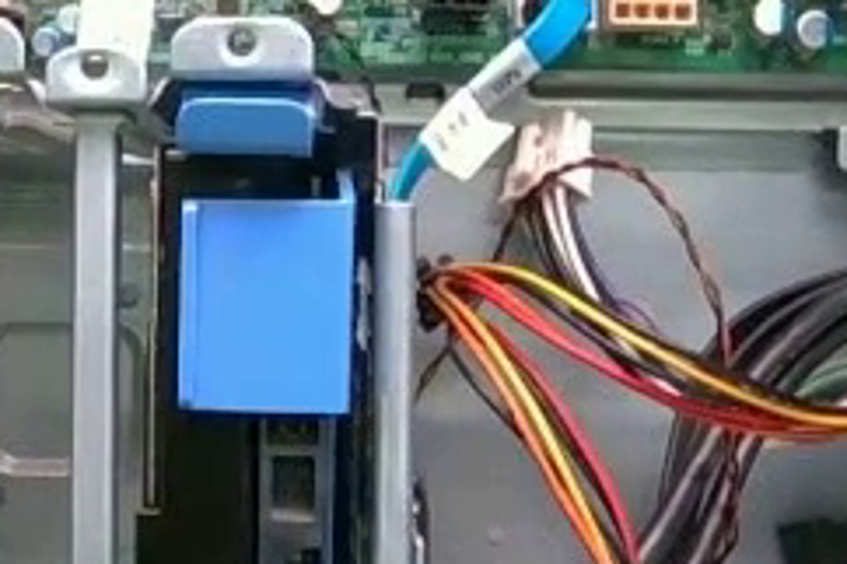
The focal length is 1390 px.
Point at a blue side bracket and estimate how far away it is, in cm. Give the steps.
Location: (271, 264)
Opposite edges: (267, 201), (267, 411)
Apparent size = 411 - 201 = 210 px
True size ≈ 2.6 cm
Depth = focal length × true size / apparent size = 1390 × 2.6 / 210 = 17.2 cm
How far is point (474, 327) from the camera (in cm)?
26.4
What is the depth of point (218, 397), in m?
0.169
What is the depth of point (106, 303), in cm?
17.3
